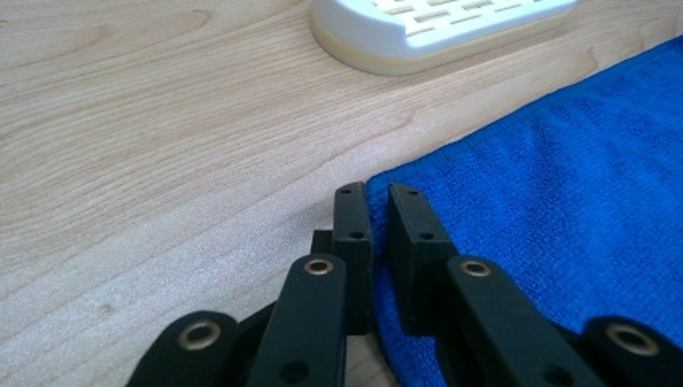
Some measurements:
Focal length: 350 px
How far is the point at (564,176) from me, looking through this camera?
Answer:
0.138 meters
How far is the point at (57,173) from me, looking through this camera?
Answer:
0.111 meters
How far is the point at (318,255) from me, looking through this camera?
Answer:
0.072 meters
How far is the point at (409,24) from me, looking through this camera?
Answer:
0.146 meters
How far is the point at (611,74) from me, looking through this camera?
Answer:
0.185 meters
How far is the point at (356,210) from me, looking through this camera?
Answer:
0.089 meters
